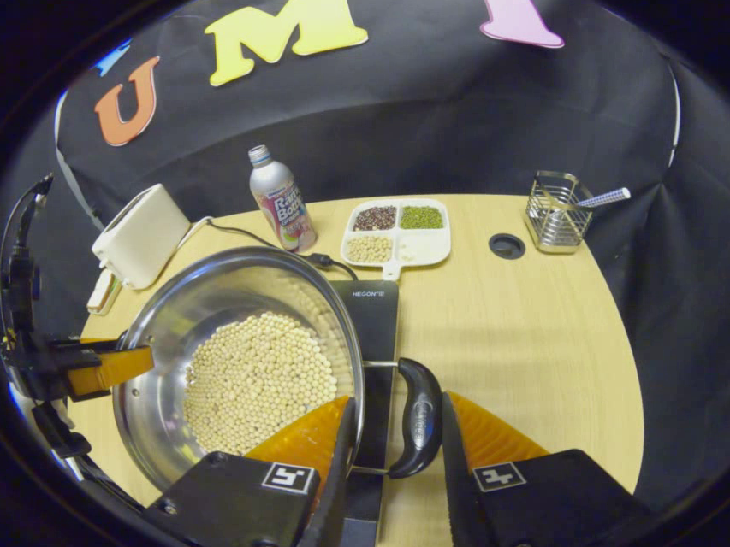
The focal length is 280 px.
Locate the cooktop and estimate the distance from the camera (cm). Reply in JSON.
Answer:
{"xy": [376, 319], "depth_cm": 26.1}

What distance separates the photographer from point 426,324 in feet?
0.957

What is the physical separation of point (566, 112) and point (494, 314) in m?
0.488

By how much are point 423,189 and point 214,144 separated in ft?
1.738

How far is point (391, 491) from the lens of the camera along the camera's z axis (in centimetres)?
16.5

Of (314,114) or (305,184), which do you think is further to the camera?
(305,184)

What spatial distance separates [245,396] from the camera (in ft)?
0.683

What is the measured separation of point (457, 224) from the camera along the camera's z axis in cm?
39.7

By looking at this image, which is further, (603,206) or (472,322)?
(603,206)

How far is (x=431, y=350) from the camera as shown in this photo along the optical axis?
0.268 metres

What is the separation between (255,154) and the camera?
0.315 m

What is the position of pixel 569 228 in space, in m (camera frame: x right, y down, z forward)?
(0.255, -0.070, 0.274)

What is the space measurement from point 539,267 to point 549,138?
0.349m

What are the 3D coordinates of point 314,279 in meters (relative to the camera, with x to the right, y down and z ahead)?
(-0.037, 0.005, 0.199)

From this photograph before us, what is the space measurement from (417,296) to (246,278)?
193mm

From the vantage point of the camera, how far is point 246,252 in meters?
0.234

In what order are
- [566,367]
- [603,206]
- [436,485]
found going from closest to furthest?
[436,485], [566,367], [603,206]

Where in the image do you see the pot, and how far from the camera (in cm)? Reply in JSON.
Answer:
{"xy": [210, 306], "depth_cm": 25.9}

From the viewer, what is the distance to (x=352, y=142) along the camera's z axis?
52.0 cm
